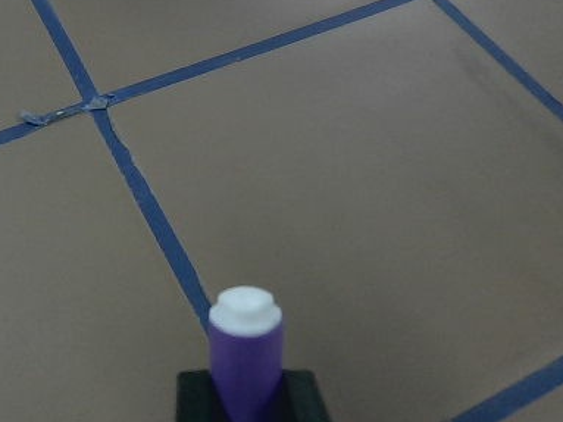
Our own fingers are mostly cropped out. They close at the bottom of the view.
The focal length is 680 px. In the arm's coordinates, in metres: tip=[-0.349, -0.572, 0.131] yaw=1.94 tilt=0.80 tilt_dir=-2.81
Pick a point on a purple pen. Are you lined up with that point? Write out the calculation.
Purple pen: at (244, 331)
Going straight down, the gripper lands at: (245, 413)
Offset right in the image ≈ -0.002 m
Offset up in the image ≈ 0.005 m
Image right, in the arm's axes = (cos(yaw), sin(yaw)) = (cos(1.94), sin(1.94)) = (-0.361, 0.933)
Image up, in the arm's axes = (-sin(yaw), cos(yaw)) = (-0.933, -0.361)
Move = offset right * image right + offset up * image up = -0.002 * (-0.361, 0.933) + 0.005 * (-0.933, -0.361) = (-0.004, -0.004) m
Goal = tip + move = (-0.349, -0.572) + (-0.004, -0.004) = (-0.353, -0.576) m
Distance to move = sqrt((-0.004)^2 + (-0.004)^2) = 0.006 m
Lined up (within 0.02 m)? 0.006 < 0.02, so yes
